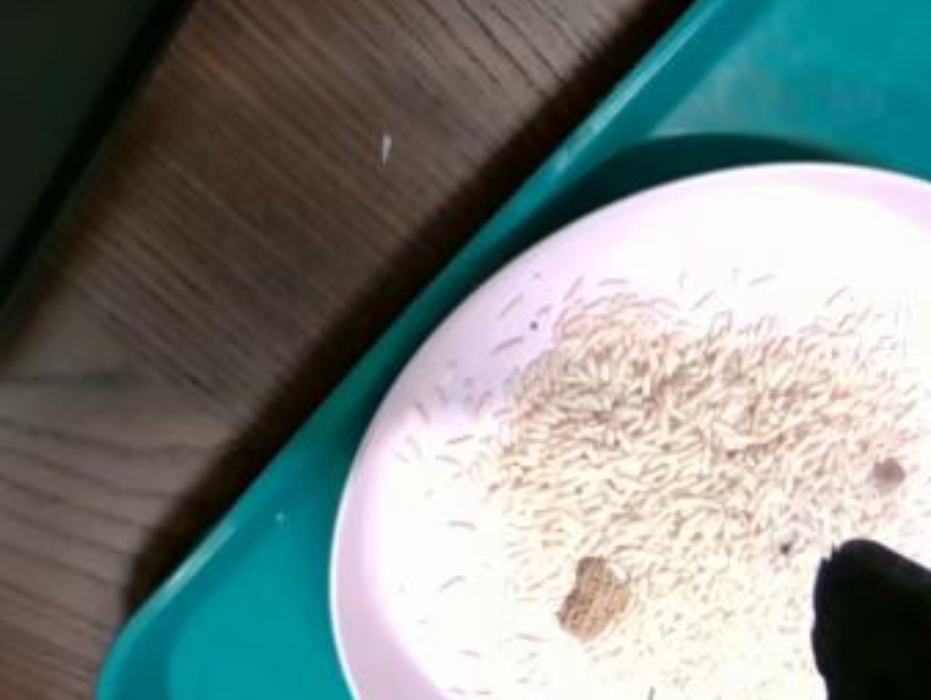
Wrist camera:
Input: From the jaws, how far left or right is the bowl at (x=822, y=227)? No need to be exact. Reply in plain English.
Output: Measured sideways from the fingers, the position of the bowl at (x=822, y=227) is 9 cm to the right.
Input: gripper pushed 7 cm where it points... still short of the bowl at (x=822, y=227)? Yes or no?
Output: yes
